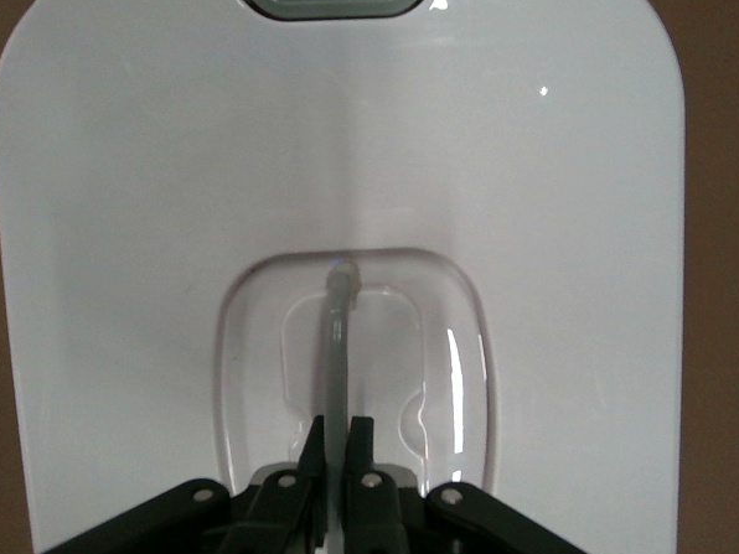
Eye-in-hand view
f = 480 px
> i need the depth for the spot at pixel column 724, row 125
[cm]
Approx. 17.0 cm
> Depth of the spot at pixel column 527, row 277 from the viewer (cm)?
Approx. 16.0 cm
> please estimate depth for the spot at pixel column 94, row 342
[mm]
Approx. 158 mm
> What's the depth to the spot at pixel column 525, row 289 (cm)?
Approx. 16.1 cm
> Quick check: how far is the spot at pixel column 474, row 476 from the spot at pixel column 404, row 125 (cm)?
Approx. 12.3 cm
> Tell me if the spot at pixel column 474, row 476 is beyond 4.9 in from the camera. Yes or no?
Yes
